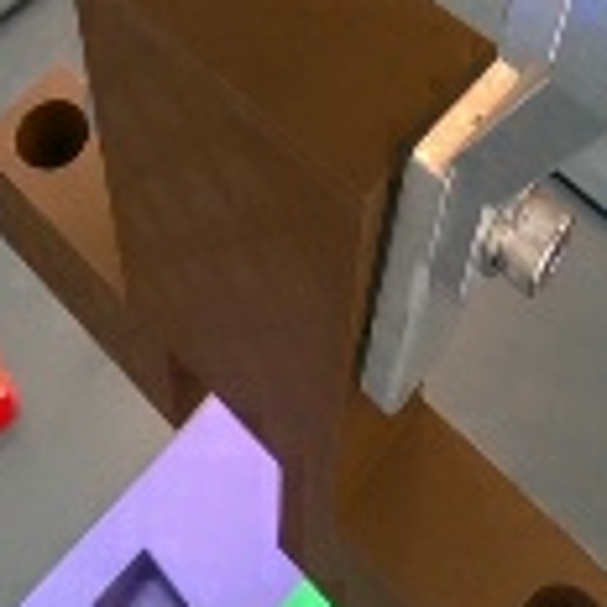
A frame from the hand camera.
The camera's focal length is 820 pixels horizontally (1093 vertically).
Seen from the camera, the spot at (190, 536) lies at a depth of 14.9 inches.
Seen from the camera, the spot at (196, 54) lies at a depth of 5.2 inches.
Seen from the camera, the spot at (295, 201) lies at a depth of 5.1 inches.
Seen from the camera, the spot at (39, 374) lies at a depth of 19.1 inches.
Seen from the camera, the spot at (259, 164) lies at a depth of 5.2 inches.
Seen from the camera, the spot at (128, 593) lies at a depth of 14.9 inches.
